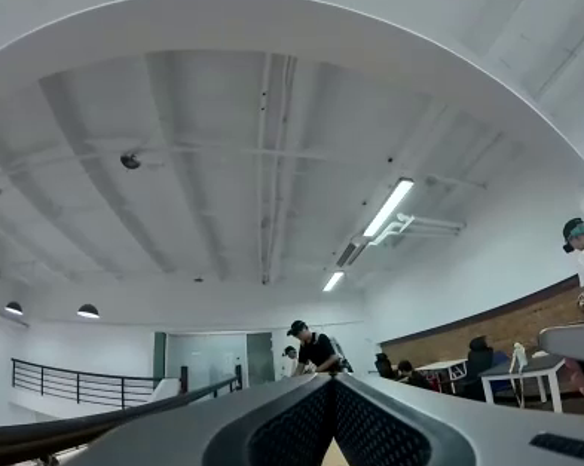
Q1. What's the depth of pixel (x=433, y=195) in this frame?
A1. 281.7 centimetres

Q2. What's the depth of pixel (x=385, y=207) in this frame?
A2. 256.6 centimetres

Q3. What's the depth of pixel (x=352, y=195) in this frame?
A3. 323.7 centimetres

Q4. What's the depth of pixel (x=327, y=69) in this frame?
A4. 182.7 centimetres

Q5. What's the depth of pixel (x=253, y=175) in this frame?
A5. 303.1 centimetres

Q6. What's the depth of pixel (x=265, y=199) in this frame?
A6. 334.3 centimetres

